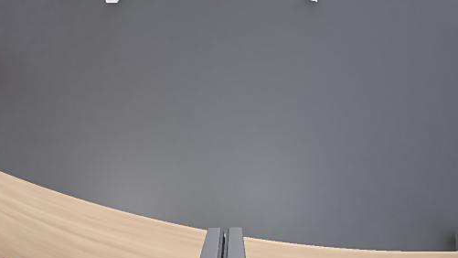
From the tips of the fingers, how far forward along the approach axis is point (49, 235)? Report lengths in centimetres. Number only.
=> 7.2
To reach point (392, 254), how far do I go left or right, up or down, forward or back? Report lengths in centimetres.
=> 13.2 to the right; 8.5 down; 7.3 forward
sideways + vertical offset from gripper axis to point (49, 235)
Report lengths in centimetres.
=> 16.3 to the left; 6.6 down
